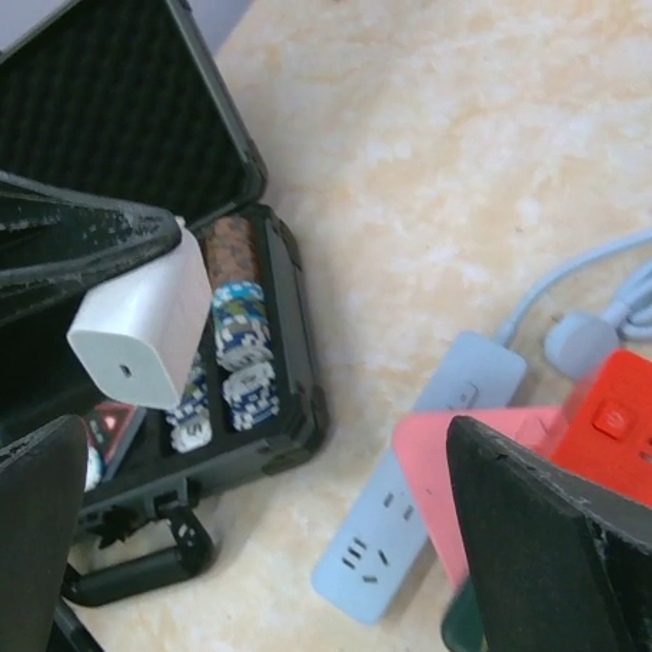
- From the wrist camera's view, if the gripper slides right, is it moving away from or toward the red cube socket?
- toward
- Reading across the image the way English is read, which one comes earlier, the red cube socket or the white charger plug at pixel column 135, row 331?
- the white charger plug
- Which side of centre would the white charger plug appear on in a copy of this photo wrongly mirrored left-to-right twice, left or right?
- left
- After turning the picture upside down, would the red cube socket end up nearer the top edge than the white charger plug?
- yes
